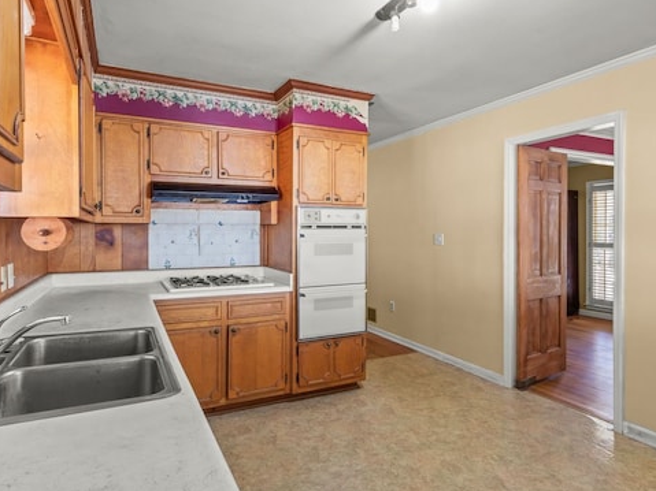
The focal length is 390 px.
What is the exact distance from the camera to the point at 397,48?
2498 millimetres

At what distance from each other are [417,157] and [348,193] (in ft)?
4.73

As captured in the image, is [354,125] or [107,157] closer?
[107,157]

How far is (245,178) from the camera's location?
328 cm

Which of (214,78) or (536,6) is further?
(214,78)

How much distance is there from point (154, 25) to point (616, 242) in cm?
326

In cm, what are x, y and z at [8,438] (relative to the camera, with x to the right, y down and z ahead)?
(-66, 40, 80)

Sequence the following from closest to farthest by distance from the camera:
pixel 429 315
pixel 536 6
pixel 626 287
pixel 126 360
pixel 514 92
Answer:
pixel 126 360 → pixel 536 6 → pixel 626 287 → pixel 514 92 → pixel 429 315

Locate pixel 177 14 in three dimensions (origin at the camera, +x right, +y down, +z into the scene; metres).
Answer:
(-0.82, -1.26, 2.07)

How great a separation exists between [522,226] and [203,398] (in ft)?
9.51

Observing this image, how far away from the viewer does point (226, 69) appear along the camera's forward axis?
109 inches

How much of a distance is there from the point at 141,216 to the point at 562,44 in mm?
3093

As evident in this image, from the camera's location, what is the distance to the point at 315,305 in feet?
10.5

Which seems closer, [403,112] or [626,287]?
[626,287]

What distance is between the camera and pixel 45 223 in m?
2.04

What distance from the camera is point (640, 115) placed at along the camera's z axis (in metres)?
2.62

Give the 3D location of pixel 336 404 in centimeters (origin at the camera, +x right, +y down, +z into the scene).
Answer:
(5, 122, 311)

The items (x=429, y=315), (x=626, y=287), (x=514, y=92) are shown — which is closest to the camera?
(x=626, y=287)

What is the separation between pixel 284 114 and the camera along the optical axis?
327 cm

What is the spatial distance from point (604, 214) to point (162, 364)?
6.82m

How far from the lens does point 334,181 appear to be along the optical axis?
10.7 ft

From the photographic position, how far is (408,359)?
4.15 metres

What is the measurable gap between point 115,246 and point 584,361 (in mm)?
4635
